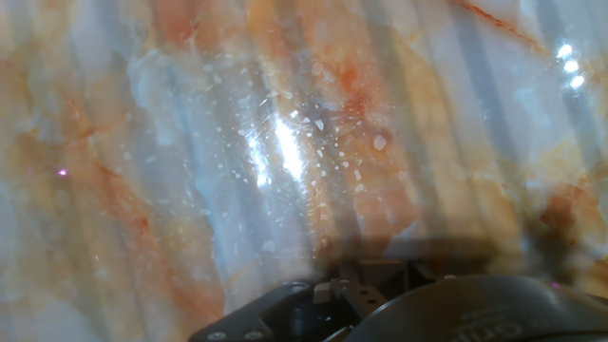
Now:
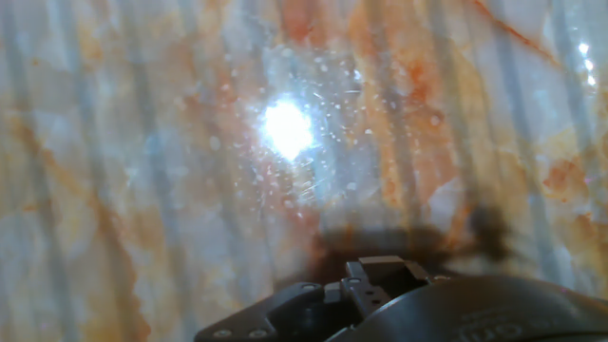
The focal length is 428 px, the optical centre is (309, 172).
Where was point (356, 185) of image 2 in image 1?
[276, 244]
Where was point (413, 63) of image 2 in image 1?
[343, 64]
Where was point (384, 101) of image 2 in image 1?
[306, 120]
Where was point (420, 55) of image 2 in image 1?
[351, 52]
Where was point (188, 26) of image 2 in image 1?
[20, 34]
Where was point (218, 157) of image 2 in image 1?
[69, 218]
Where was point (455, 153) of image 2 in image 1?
[413, 186]
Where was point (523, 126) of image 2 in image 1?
[505, 141]
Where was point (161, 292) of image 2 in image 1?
out of view
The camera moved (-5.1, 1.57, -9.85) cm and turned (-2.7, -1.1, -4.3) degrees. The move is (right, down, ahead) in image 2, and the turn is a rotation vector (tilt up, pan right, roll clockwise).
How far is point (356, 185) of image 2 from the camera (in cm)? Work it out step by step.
Same point in image 1: (276, 244)
Lens distortion: small
Without the rotation = (276, 244) rotated by (2.7, 1.1, 4.3) degrees = (280, 221)
Shift in x = 280 - 356 = -76 px
Pixels from centre = 280 - 309 = -29 px
Depth = (focal length * move right - pixels from centre * move ahead) / shift = (428 * (-5.1) - (-29) * (-9.85)) / (-76) = (-2182.8 - 285.65) / (-76) = -2468.45 / (-76) = 32.5 cm
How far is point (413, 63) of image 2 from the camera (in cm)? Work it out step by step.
Same point in image 1: (343, 64)
Lens distortion: small
Without the rotation = (343, 64) rotated by (2.7, 1.1, 4.3) degrees = (361, 45)
Shift in x = 361 - 413 = -52 px
Pixels from centre = 361 - 309 = 52 px
Depth = (focal length * move right - pixels from centre * move ahead) / shift = (428 * (-5.1) - 52 * (-9.85)) / (-52) = (-2182.8 - (-512.2)) / (-52) = -1670.6 / (-52) = 32.1 cm
